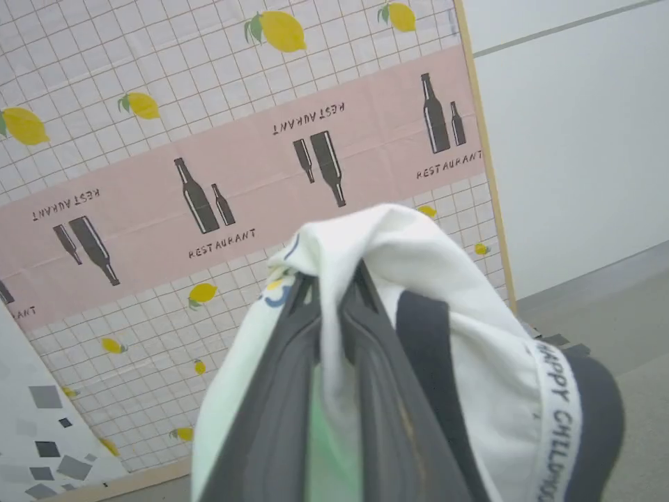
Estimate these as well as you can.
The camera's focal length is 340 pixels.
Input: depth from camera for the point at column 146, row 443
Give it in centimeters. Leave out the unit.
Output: 98.4
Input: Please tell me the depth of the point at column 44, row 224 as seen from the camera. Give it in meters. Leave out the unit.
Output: 0.737
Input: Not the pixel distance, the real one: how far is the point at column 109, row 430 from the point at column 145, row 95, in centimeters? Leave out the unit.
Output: 92.1
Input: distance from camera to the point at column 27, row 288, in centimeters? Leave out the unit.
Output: 77.8
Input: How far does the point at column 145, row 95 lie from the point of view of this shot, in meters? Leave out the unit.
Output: 0.689
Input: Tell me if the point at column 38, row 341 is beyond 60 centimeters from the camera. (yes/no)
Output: Yes
